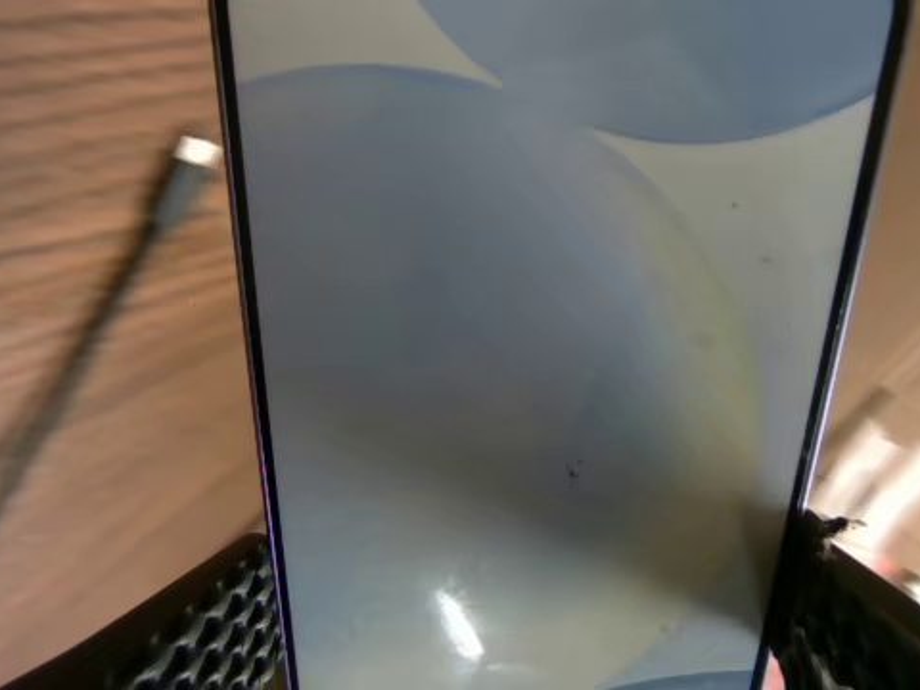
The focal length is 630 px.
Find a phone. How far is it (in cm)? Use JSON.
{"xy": [551, 183], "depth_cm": 6.6}
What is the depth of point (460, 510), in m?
0.08
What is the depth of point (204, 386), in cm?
26.0
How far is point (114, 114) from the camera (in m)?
0.15
